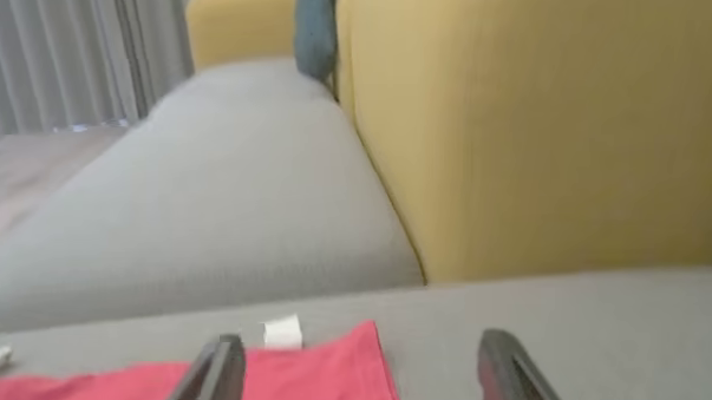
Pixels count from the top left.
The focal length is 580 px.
From where this photo was taken, how far away is the spot at pixel x=527, y=103?
=> 0.555 metres
Measure the spot at pixel x=404, y=161 to the spot at pixel x=592, y=302, straight line.
=> 0.390 metres
Does the spot at pixel x=337, y=39 lie beyond 0.87 metres of the camera?
=> Yes
